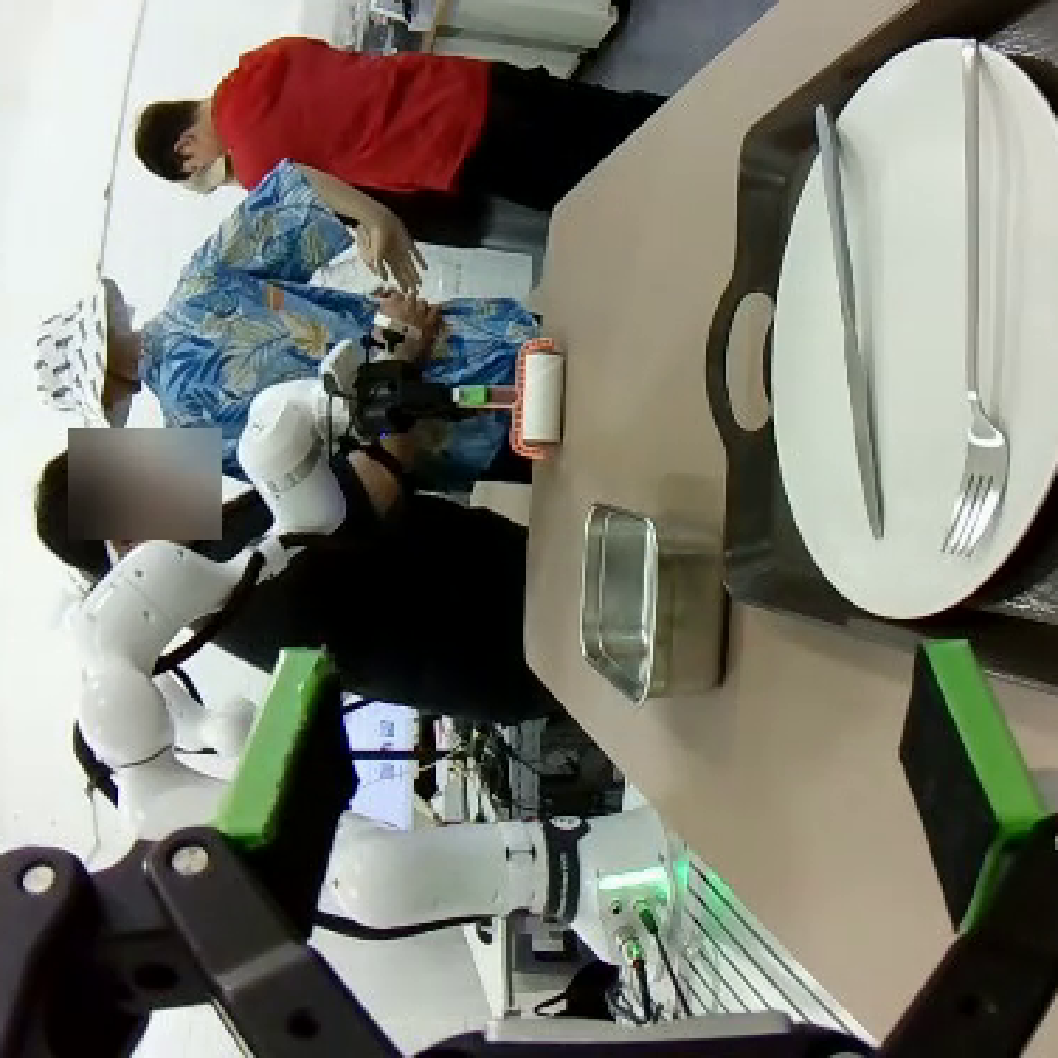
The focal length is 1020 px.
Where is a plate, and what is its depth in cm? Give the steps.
Position in the image: (904, 116)
Edges: (883, 614), (962, 145)
Apparent size = sqrt((962 - 883)^2 + (614 - 145)^2) = 476 px
Actual size: about 20.9 cm
Distance from the camera = focal length * actual size / apparent size = 1020 * 20.9 / 476 = 44.8 cm
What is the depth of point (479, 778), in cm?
238.4
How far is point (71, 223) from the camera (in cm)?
412.7
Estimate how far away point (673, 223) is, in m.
0.834
